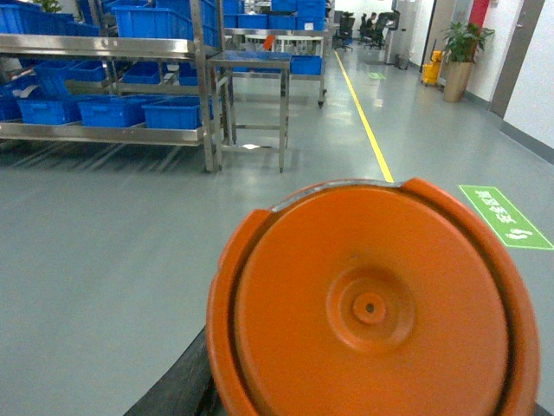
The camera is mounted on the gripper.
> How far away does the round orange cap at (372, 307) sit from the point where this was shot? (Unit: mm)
76 millimeters
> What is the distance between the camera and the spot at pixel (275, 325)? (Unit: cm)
7.5 centimeters
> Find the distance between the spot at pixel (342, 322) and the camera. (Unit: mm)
77 millimeters
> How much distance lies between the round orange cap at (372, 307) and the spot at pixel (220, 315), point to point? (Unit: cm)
3.3 centimeters
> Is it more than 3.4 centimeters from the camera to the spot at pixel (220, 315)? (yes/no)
Yes
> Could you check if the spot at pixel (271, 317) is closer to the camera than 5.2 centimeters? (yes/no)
No
